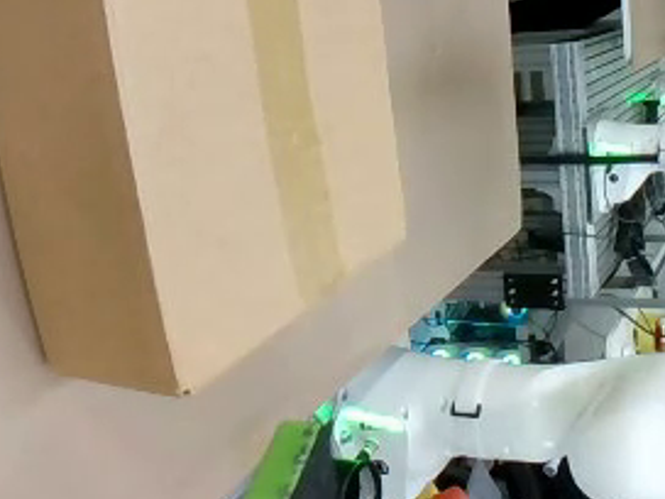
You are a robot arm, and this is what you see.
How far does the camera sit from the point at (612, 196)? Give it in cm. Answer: That's 191.7 centimeters.
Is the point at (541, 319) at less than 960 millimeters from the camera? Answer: No.
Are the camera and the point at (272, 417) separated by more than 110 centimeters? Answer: No.
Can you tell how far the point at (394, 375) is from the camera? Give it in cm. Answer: 98.3 centimeters, roughly.
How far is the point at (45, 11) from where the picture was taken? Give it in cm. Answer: It's roughly 39.9 centimeters from the lens.
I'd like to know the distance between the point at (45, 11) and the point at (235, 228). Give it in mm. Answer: About 149 millimeters apart.
